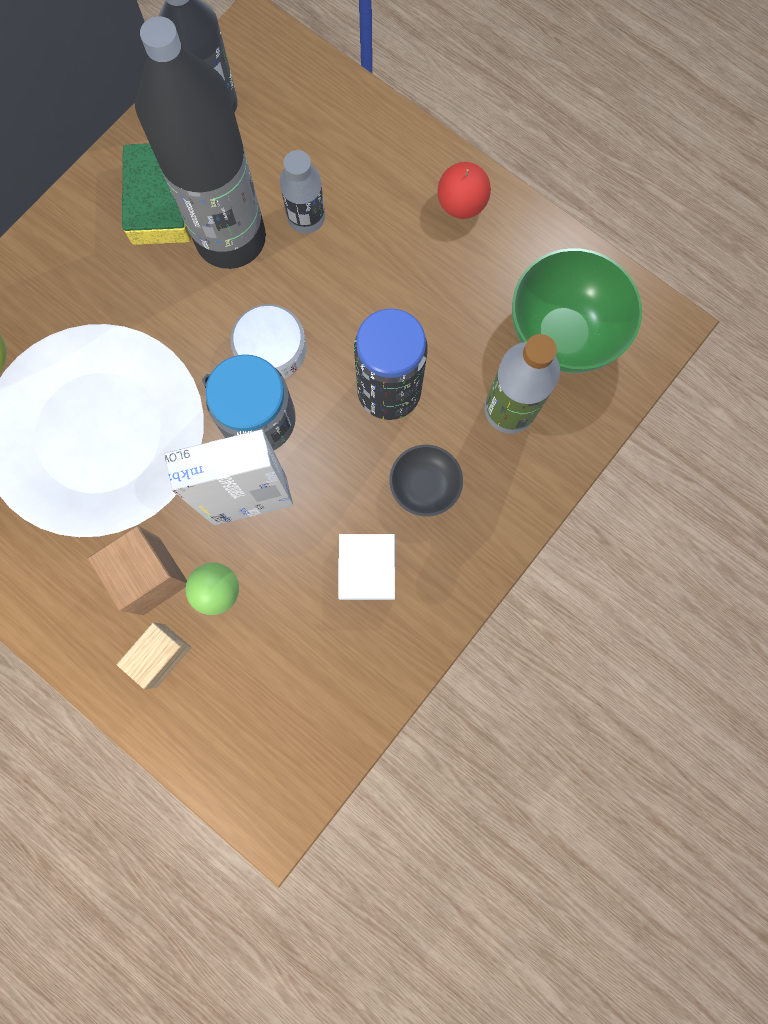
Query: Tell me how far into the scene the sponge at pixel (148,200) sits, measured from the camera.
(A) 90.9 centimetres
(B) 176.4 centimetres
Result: A
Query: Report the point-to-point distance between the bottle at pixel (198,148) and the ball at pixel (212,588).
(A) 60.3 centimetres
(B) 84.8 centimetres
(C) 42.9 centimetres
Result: C
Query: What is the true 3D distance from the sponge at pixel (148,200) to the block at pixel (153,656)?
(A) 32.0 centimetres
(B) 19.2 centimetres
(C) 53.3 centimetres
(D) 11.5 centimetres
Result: C
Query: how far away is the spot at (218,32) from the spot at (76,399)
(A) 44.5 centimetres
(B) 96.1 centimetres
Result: A
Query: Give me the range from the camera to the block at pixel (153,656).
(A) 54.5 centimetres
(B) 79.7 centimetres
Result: B
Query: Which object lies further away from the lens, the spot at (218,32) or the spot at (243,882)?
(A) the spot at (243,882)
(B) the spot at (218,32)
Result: A
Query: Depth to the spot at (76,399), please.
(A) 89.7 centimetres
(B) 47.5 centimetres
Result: A
